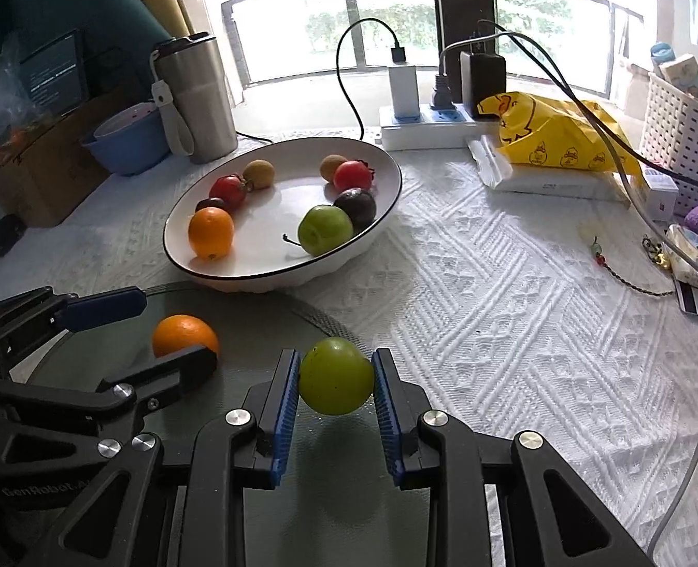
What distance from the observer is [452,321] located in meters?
0.16

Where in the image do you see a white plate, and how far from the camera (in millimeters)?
[381, 225], 177 millimeters

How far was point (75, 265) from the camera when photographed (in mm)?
247

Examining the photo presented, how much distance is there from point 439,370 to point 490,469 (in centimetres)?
7.7

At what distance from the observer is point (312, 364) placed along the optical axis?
0.365ft

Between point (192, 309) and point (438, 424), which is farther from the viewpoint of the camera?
point (192, 309)

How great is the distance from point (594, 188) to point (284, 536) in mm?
304

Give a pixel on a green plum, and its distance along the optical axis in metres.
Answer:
(325, 229), 0.176 metres

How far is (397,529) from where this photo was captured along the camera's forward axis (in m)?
0.10

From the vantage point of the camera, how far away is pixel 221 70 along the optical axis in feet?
0.95

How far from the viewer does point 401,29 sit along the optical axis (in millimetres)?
1322

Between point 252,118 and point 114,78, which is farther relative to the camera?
point 252,118

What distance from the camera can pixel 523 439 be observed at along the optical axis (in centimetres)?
6.6

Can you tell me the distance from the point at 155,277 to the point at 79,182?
0.33 m

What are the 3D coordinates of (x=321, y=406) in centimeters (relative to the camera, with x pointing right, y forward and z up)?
(-1.0, 11.1, -4.5)

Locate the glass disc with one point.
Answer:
[246,319]

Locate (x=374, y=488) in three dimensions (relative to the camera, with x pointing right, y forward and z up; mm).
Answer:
(11, 108, -82)

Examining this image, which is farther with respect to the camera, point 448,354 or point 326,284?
point 326,284

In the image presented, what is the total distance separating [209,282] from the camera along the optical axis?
0.544 ft

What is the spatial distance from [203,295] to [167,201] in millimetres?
173
